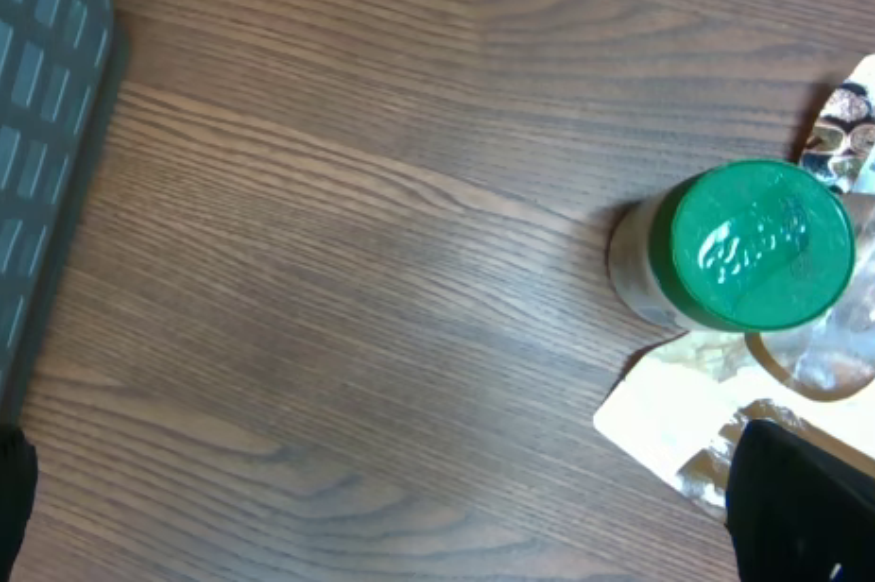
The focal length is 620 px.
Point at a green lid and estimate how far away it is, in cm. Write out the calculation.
Position in the image: (751, 235)
Edge pixels: (752, 161), (752, 329)
Size in pixels = 329 - 161 = 168 px
True size ≈ 6.3 cm
Depth = focal length · true size / size in pixels = 620 · 6.3 / 168 = 23.2 cm
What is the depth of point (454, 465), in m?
0.31
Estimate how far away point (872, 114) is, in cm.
28.4
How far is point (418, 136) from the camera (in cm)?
33.1
